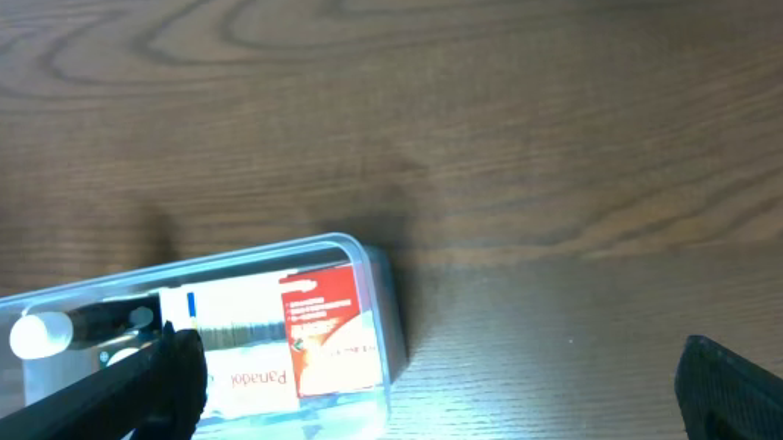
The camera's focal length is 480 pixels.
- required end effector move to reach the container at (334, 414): 7.8 cm to the left, 21.6 cm down, 17.6 cm forward
